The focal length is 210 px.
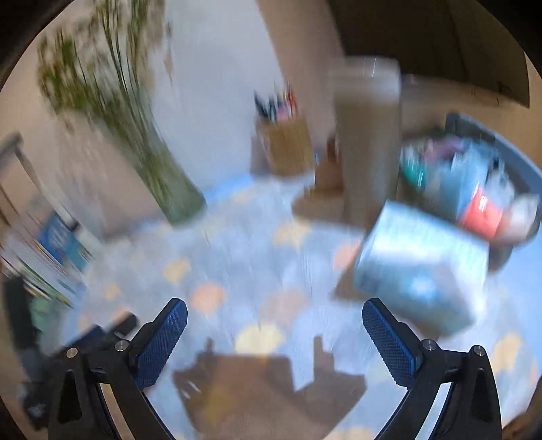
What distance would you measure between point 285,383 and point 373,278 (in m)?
0.130

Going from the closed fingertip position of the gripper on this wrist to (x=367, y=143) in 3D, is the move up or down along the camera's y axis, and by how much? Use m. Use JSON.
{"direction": "up", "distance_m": 0.122}

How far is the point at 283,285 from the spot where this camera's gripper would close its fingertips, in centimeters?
11.6

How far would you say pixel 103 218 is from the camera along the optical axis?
0.444 meters

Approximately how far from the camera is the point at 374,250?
174 mm

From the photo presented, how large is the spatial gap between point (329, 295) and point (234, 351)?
4.80 inches

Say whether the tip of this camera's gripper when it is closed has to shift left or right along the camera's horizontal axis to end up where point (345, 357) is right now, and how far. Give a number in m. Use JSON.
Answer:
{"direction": "right", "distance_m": 0.068}

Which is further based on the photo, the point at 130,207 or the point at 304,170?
the point at 130,207

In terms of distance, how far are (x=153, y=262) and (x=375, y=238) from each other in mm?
374

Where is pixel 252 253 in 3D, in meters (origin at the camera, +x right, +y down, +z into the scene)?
(-0.026, 0.019, 0.292)

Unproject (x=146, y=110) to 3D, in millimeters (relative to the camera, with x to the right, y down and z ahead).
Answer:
(-224, -230, 271)

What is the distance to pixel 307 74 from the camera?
31.0cm

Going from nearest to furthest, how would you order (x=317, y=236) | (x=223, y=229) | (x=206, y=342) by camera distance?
(x=206, y=342), (x=317, y=236), (x=223, y=229)

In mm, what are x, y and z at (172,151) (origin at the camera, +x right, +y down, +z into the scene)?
(-207, -185, 375)

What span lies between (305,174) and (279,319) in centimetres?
26.2

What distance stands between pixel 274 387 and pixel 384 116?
267mm

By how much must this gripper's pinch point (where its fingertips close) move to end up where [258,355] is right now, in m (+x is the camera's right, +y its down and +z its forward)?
(-0.015, 0.086, 0.069)

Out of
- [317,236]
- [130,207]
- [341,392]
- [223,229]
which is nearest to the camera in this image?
[341,392]

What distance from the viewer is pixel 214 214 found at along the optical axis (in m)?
0.386

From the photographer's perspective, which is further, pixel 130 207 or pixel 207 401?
pixel 130 207

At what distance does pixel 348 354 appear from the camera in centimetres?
16.9

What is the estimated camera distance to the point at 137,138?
0.280m

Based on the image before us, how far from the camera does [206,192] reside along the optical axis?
458 millimetres

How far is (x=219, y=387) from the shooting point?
18.3 centimetres

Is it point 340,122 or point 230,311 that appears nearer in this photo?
point 340,122

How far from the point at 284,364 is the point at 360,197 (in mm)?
190

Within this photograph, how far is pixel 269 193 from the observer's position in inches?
14.56
